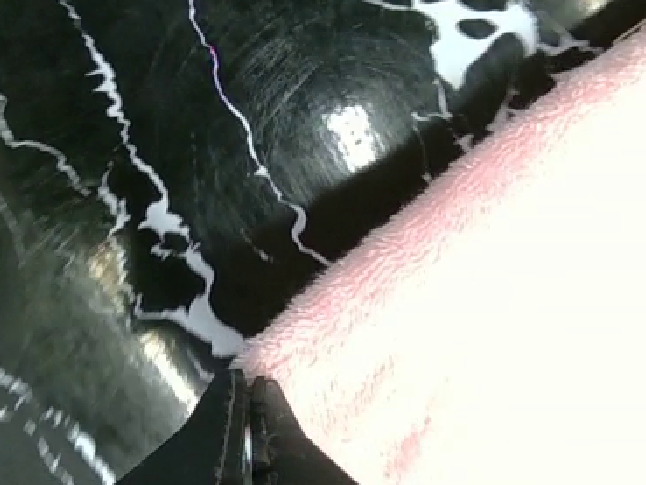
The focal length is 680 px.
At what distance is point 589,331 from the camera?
0.196 metres

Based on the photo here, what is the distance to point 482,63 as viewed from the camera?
184mm

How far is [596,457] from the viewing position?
0.210m

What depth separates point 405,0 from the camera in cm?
17.6

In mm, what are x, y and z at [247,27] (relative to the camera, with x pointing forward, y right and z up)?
(170, -19, 52)

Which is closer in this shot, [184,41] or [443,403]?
[184,41]

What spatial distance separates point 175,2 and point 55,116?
4.0 cm

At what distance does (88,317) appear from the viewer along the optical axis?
180 mm

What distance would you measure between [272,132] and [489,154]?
0.054m

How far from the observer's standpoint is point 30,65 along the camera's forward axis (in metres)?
0.163

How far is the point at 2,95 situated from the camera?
163 millimetres

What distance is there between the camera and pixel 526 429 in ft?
0.660

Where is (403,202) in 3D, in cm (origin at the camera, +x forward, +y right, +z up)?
(18.9, 2.1, 1.0)

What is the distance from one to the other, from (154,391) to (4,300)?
48mm

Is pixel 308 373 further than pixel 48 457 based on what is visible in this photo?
No

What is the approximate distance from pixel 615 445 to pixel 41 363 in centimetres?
17.2

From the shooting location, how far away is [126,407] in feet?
0.618

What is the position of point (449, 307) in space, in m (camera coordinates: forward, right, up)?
(0.178, 0.032, -0.017)

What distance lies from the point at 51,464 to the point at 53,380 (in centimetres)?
2.7

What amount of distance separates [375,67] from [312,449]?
0.111m
